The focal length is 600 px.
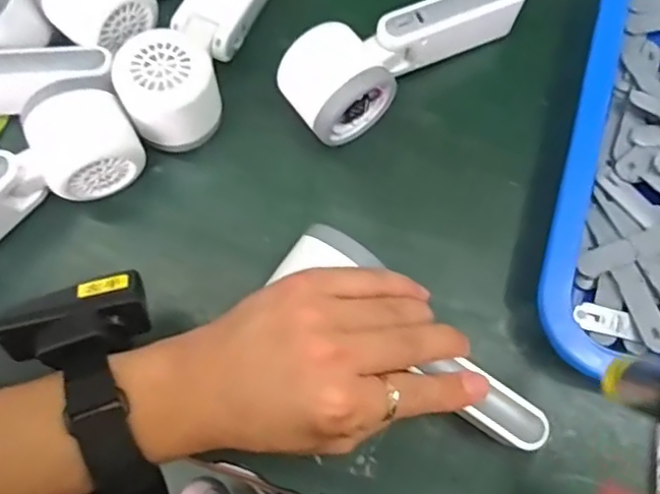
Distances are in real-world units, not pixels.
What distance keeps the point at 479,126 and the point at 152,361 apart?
258 mm

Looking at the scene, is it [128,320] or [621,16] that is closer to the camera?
[128,320]

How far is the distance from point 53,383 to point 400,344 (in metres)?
0.166

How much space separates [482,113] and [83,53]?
0.858ft

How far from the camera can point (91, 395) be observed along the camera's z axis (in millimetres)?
276

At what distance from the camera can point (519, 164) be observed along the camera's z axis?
39.3cm

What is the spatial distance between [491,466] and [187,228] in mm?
236

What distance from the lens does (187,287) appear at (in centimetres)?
37.8

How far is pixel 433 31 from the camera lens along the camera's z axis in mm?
374

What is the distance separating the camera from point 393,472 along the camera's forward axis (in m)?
0.340

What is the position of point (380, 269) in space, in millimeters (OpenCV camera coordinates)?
(27, 12, 311)

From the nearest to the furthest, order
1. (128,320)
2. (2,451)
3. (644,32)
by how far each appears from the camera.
1. (2,451)
2. (128,320)
3. (644,32)

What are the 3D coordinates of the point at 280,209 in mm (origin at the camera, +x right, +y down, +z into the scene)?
(-32, -24, 385)

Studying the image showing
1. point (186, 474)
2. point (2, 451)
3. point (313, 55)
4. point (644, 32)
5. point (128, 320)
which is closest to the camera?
point (2, 451)

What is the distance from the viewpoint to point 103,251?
394 millimetres

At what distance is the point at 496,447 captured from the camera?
0.340 metres

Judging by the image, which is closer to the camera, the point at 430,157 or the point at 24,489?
the point at 24,489

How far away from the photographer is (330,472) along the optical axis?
0.339m

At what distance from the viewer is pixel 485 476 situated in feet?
1.104

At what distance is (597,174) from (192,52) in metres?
0.258

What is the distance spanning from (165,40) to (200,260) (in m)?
0.136

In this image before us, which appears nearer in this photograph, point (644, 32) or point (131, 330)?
point (131, 330)

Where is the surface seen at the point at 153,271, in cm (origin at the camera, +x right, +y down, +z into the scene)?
(-11.3, 1.6, 38.2)
